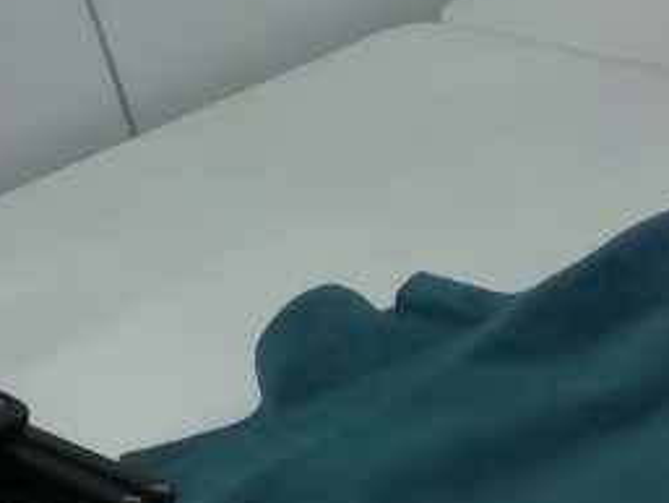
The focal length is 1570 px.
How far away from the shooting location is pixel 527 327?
1.692 feet

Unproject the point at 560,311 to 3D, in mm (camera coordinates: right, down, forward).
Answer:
(73, 19, 518)

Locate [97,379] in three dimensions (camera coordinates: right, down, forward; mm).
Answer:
(-90, 49, 595)

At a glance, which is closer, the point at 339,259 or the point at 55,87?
the point at 339,259

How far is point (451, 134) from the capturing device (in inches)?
28.37

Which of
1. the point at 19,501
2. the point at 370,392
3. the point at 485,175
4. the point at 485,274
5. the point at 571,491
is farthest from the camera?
the point at 485,175

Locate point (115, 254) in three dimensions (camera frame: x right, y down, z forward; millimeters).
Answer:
(-99, 1, 710)

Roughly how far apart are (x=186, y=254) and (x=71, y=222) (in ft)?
0.357

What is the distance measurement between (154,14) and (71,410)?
381mm

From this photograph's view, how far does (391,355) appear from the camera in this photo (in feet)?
1.760

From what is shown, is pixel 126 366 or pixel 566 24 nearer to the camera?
pixel 126 366

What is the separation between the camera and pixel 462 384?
1.638 feet

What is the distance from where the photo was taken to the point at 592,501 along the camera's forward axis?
1.417 ft

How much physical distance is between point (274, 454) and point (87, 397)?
12.6 centimetres

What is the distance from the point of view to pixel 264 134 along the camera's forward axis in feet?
2.622

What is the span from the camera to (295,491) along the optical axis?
467 mm

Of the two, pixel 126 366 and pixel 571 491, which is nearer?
pixel 571 491

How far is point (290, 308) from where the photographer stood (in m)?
0.566

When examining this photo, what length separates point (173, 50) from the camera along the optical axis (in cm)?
91.5

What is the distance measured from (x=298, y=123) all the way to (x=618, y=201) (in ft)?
0.779

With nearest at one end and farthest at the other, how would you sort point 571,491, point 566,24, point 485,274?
1. point 571,491
2. point 485,274
3. point 566,24

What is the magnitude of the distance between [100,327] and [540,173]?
0.190 meters

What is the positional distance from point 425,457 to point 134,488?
0.176 m
